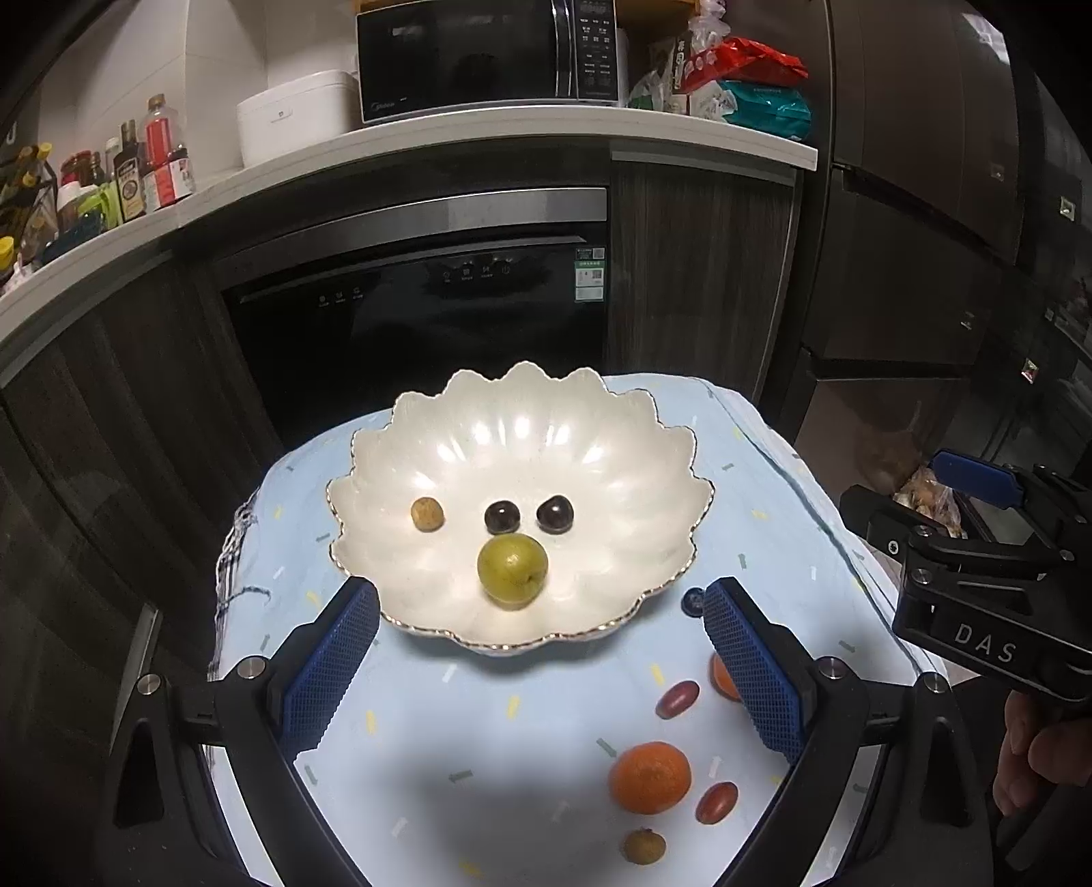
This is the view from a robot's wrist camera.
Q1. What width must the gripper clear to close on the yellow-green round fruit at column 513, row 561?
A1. approximately 0.05 m

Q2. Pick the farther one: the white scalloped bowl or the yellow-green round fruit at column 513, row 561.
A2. the white scalloped bowl

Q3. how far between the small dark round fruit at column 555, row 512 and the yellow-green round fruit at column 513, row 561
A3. approximately 0.07 m

